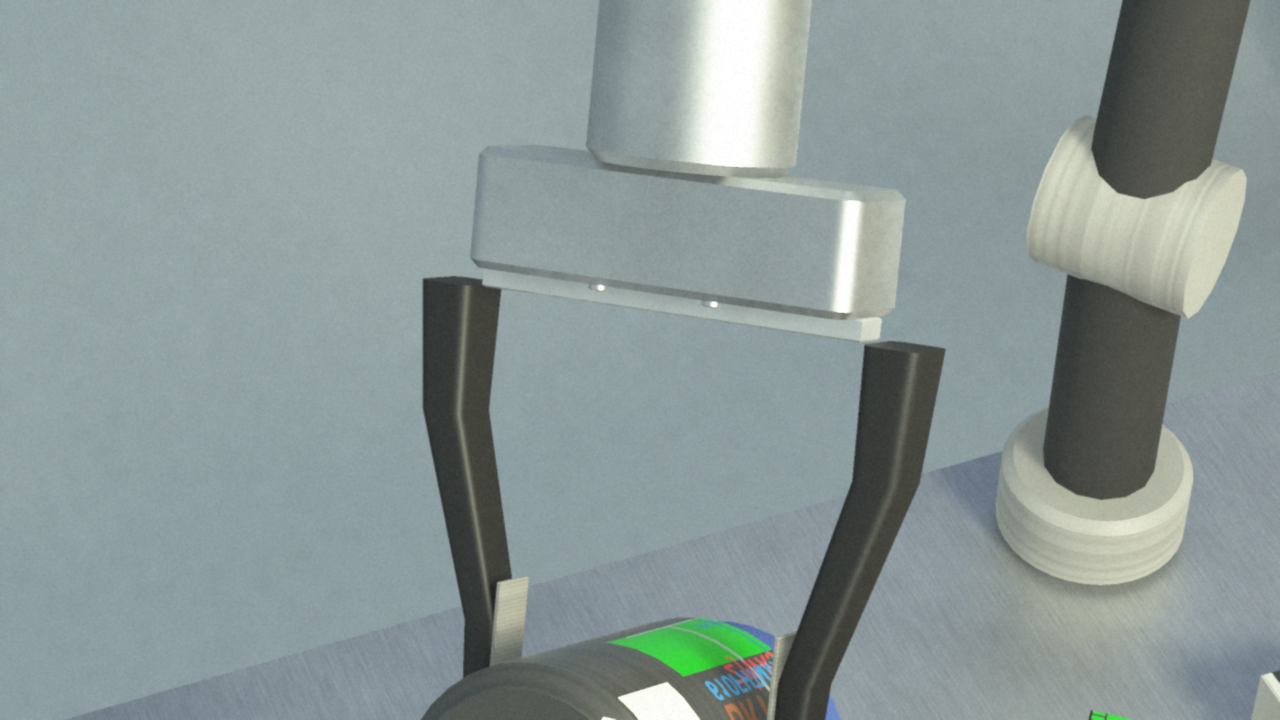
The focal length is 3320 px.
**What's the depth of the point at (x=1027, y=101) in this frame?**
9 ft.

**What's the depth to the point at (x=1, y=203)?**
8 ft.

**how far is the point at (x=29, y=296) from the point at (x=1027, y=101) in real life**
3 ft.

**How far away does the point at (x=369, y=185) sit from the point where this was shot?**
8 ft.

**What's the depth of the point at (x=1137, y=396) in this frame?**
4 ft.

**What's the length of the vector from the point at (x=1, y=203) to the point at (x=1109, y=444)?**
5 ft.

